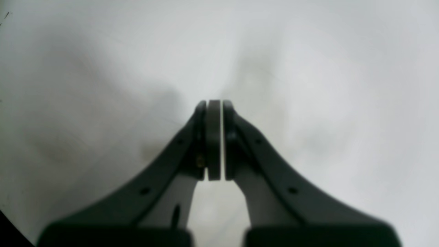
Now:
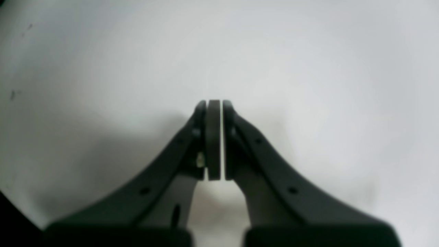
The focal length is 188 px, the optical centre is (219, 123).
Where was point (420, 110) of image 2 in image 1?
[386, 185]
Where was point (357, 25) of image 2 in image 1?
[354, 85]
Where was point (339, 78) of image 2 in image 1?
[324, 142]
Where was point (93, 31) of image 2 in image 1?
[75, 39]
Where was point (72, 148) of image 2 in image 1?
[58, 176]
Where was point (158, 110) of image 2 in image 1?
[146, 148]
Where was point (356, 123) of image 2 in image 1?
[328, 188]
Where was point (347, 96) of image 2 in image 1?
[327, 161]
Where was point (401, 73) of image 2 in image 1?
[381, 145]
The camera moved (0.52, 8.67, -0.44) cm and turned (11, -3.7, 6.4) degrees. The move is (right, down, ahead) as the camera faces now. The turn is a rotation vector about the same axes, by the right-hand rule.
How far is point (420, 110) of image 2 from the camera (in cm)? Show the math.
Same point in image 1: (386, 185)
Lens distortion: small
With the camera's turn undone = (386, 185) rotated by (-11, 3.7, -6.4) degrees = (433, 211)
Shift in y = 211 - 110 = 101 px
Pixels from centre = 211 - 123 = 88 px
Depth = (focal length · move down - pixels from centre · move ahead) / shift = (188 · 8.67 - 88 · (-0.44)) / 101 = (1629.96 - (-38.72)) / 101 = 1668.68 / 101 = 16.5 cm
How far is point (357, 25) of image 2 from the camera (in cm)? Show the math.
Same point in image 1: (354, 85)
Lens distortion: small
With the camera's turn undone = (354, 85) rotated by (-11, 3.7, -6.4) degrees = (366, 105)
Shift in y = 105 - 25 = 80 px
Pixels from centre = 105 - 123 = -18 px
Depth = (focal length · move down - pixels from centre · move ahead) / shift = (188 · 8.67 - (-18) · (-0.44)) / 80 = (1629.96 - 7.92) / 80 = 1622.04 / 80 = 20.3 cm
